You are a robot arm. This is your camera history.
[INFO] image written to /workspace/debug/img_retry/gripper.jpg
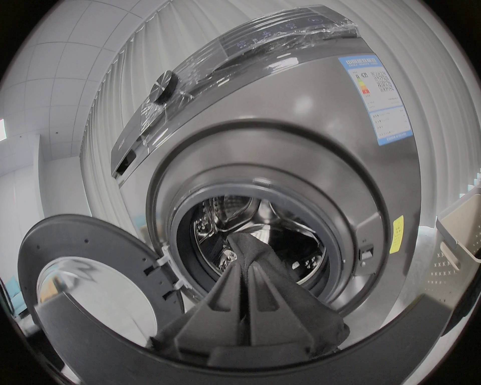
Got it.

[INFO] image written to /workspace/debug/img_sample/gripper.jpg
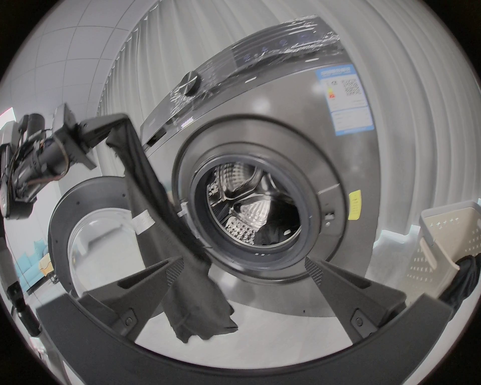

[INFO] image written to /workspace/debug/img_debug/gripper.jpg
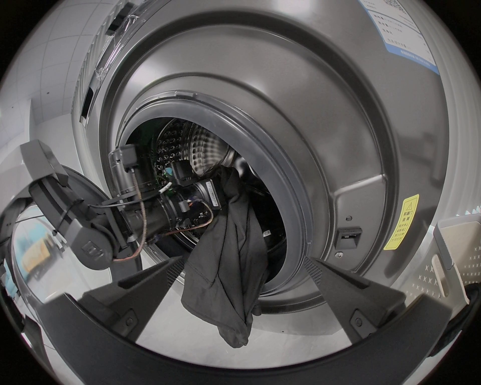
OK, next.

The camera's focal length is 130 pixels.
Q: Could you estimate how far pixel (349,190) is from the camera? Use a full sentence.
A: The distance from the camera to pixel (349,190) comes out to 7.6 cm.
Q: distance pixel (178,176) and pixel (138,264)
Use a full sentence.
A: Going straight from pixel (178,176) to pixel (138,264) covers 27.0 cm.
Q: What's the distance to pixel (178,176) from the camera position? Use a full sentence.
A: The estimated depth of pixel (178,176) from the camera is 18.4 cm.
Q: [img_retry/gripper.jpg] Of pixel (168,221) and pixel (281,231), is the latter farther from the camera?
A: Yes.
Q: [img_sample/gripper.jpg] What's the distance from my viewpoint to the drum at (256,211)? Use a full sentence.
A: The drum at (256,211) sits 63.6 cm from the camera.
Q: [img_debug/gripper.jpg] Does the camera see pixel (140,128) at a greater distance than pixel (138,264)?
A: No.
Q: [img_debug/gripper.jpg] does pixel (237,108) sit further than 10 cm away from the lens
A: No.
